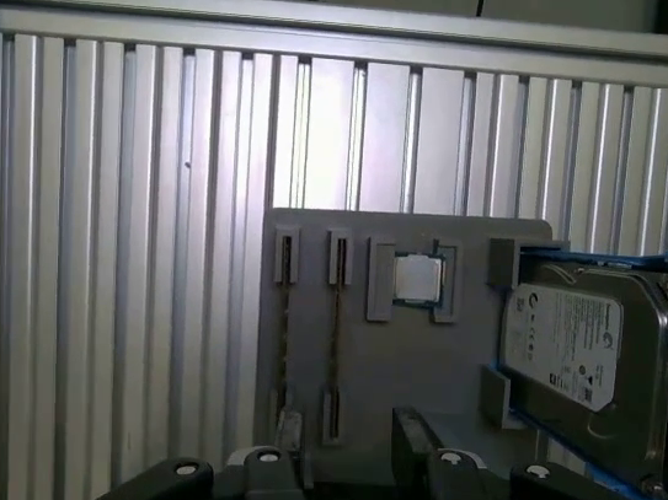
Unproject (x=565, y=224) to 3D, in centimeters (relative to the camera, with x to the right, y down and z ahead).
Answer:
(17.0, -1.9, 36.3)

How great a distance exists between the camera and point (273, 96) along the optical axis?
339 millimetres

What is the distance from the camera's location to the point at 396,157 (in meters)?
0.348

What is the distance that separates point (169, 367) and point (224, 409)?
0.050 m

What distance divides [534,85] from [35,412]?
42.6 centimetres

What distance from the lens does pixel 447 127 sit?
0.351m

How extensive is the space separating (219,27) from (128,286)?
0.190 meters

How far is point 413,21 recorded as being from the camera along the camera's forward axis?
34.4 centimetres

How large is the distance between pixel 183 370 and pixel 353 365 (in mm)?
121

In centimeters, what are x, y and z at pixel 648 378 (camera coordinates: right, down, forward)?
(13.8, 5.7, 21.4)

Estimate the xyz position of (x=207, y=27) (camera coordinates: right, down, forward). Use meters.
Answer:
(-0.086, -0.151, 0.332)

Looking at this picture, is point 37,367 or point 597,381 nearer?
point 597,381

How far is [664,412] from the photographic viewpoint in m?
0.208

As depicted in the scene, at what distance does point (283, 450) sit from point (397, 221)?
24.7cm

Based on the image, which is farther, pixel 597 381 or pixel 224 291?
pixel 224 291

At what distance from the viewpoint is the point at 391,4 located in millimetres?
350

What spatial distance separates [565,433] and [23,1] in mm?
433

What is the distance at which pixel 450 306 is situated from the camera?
0.339m

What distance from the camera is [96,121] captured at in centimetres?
33.0

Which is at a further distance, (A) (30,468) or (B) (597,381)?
(A) (30,468)

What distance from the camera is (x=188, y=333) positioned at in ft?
1.108
